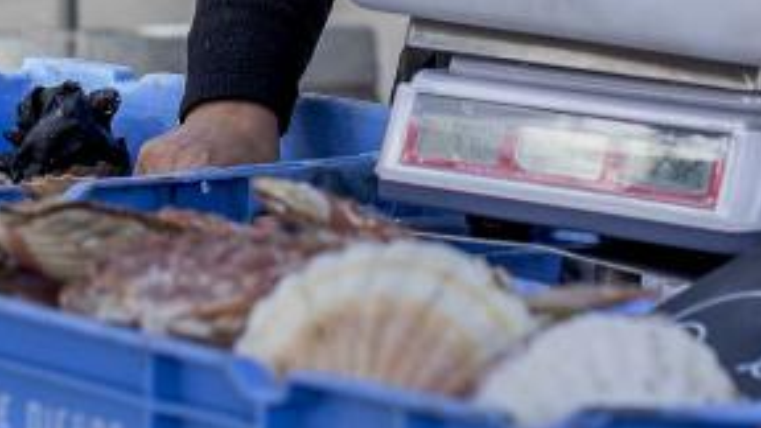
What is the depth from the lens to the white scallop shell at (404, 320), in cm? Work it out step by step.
Edge pixels: (263, 298), (533, 335)
True size parallel to the image plane ≈ 16.1 cm
Apparent size = √((533 - 263)² + (335 - 298)²) = 273 px
Focal length ≈ 3210 px
Distance = focal length · true size / apparent size = 3210 · 16.1 / 273 = 189.3 cm
